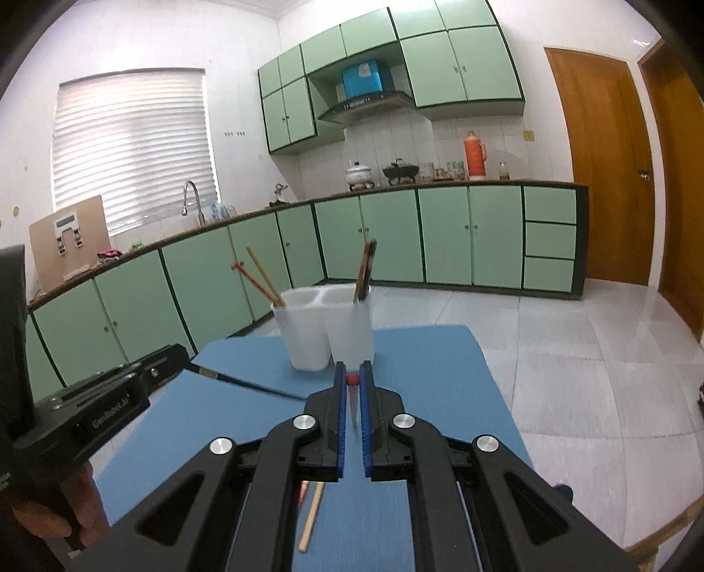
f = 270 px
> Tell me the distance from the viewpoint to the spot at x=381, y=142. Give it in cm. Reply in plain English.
The camera is 223 centimetres from the spot at x=381, y=142.
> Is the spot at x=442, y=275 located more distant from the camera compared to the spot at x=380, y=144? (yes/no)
No
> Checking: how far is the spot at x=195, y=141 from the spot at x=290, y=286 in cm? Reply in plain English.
Looks like 155 centimetres.
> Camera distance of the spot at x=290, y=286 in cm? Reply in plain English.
Approximately 213 centimetres.
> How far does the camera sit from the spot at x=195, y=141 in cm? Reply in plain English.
172 centimetres, roughly.
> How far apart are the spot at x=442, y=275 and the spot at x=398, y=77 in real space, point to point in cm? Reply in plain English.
~188 centimetres
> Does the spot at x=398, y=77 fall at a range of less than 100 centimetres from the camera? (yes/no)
No
